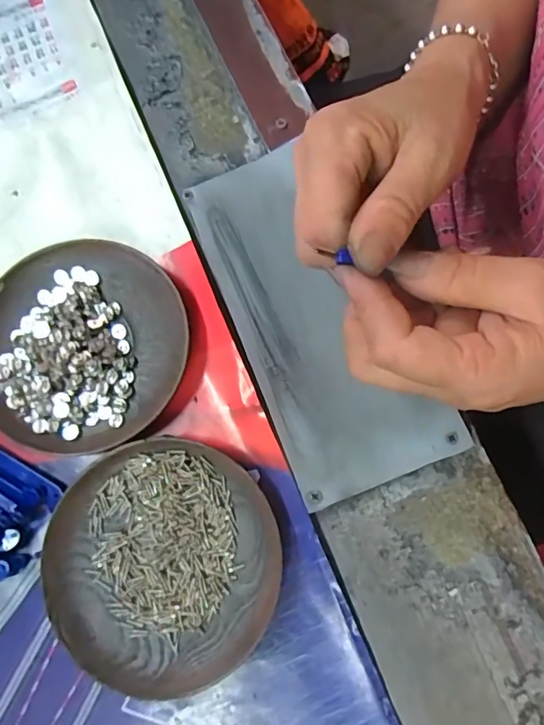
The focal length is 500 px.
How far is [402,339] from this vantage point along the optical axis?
0.181 meters

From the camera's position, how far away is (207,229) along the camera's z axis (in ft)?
0.961

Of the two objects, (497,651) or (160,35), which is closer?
(497,651)

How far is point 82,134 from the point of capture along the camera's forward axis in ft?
1.031

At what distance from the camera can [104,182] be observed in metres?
0.309

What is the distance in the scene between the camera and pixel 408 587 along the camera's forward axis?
26.3 cm

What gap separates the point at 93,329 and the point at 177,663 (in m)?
0.174

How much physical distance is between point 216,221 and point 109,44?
0.470 feet

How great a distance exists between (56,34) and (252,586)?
0.354 metres

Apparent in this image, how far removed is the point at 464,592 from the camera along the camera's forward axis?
0.849ft

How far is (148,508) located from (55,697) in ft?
0.334

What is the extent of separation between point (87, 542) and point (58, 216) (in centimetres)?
18.5

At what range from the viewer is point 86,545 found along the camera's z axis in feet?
0.898

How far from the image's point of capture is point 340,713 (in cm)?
25.7

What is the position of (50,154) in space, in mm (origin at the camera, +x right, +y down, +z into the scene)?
(-135, -129, 314)

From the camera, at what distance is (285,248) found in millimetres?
283

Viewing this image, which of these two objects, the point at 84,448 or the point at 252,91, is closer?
the point at 84,448

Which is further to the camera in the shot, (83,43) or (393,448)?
(83,43)

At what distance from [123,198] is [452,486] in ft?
0.827

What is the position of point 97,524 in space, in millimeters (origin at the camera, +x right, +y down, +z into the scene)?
(-89, 82, 274)

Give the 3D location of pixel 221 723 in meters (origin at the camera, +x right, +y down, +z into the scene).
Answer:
(-0.023, 0.176, 0.263)
